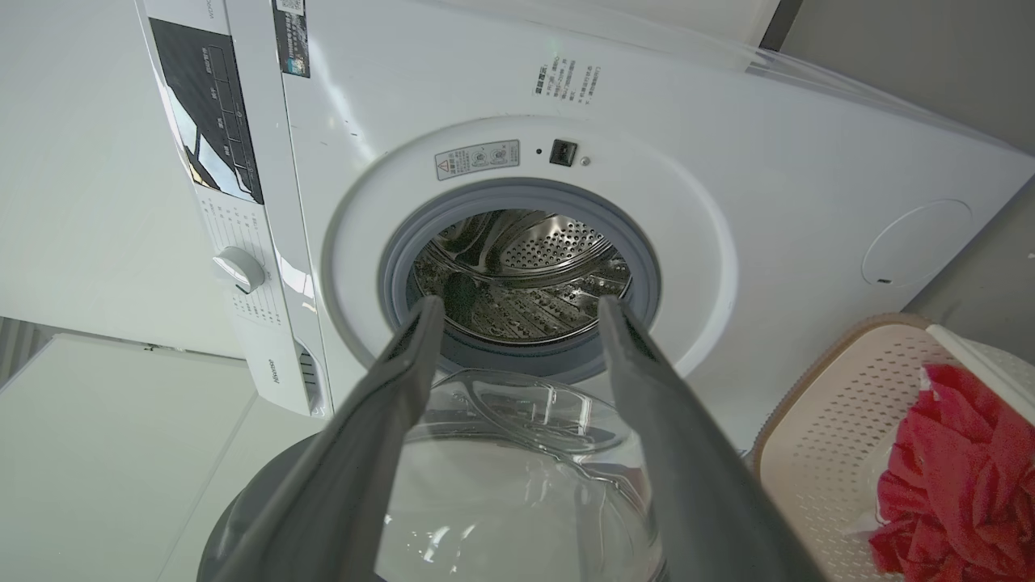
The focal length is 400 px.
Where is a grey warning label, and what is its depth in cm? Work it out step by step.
Location: (487, 156)
Endpoints: (436, 166), (518, 151)
Apparent size = sqrt((518 - 436)^2 + (166 - 151)^2) = 83 px
Actual size ≈ 8.0 cm
Depth = focal length * actual size / apparent size = 400 * 8.0 / 83 = 38.6 cm
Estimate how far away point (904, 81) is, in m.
0.534
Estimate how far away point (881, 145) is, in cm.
34.4
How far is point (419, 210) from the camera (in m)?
0.417
